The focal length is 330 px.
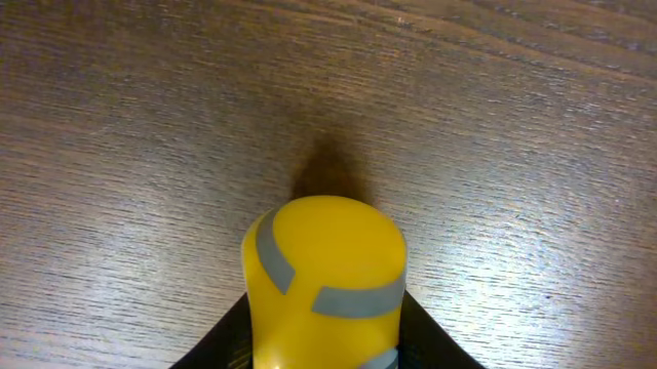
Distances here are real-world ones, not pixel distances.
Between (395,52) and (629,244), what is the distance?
11.4cm

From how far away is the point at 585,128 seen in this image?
0.11 metres

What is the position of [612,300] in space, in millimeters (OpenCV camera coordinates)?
(115, 47, 134)

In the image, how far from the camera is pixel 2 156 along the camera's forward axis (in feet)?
0.37

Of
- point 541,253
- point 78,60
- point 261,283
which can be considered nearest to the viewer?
point 261,283

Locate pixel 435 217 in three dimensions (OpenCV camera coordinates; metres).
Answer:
(0.038, 0.012, 0.120)

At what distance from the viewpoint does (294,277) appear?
0.251 ft

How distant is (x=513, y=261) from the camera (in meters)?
0.13

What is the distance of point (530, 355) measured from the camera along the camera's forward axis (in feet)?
0.48

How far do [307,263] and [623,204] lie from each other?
0.12 metres

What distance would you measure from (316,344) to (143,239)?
0.293ft

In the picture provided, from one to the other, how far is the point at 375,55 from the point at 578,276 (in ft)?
0.38

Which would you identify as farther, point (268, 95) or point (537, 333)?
point (537, 333)

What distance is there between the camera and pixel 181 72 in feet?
0.33

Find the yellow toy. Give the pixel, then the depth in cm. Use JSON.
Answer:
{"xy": [326, 272], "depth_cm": 7.6}

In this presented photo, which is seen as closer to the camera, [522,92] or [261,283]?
[261,283]

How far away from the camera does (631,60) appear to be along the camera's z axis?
98 mm

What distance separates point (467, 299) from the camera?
0.14 meters
